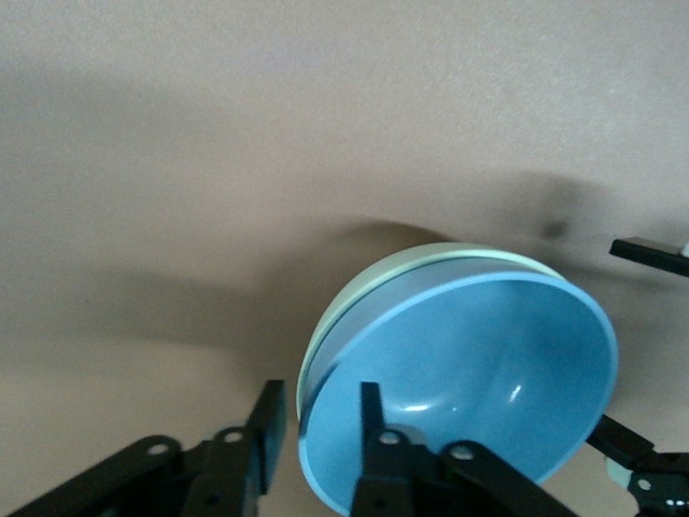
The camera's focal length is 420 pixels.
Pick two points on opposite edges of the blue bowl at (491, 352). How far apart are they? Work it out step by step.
True span ≈ 12.1 cm
Opposite edges: (301, 403), (616, 350)
Span in the image = √((616 − 301)² + (403 − 350)²) = 319 px
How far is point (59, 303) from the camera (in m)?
0.21
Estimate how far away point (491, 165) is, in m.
0.20
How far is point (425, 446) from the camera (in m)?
0.12
